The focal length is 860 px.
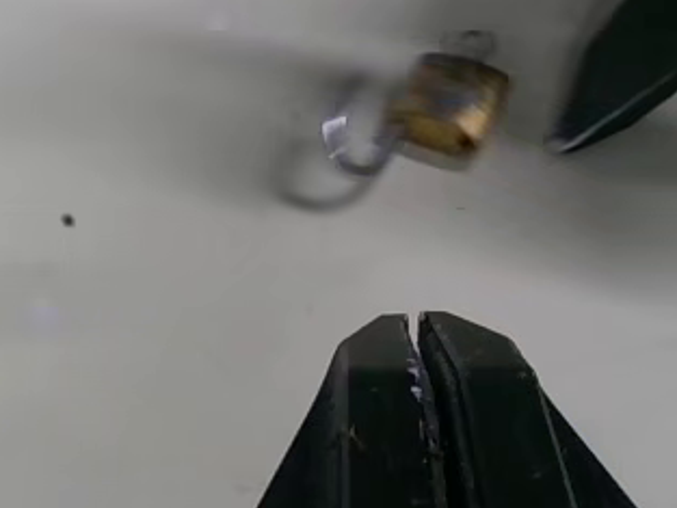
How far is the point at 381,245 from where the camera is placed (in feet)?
0.599

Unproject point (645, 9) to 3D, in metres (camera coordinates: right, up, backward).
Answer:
(0.067, 0.054, -0.188)

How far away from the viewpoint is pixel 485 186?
190 millimetres

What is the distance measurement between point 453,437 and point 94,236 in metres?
0.131

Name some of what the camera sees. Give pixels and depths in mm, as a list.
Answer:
- padlock (448, 111): 194 mm

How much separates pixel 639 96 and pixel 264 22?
92mm

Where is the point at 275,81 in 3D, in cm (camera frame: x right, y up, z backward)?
(-1.5, 4.1, -20.6)

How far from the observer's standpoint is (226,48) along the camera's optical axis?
21.2 centimetres

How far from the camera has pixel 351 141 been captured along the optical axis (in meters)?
0.196

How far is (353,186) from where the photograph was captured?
0.190 metres

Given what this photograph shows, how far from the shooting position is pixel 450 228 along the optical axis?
185 mm

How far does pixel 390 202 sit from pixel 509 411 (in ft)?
0.391

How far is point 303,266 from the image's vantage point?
179mm

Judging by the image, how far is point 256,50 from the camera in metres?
0.211
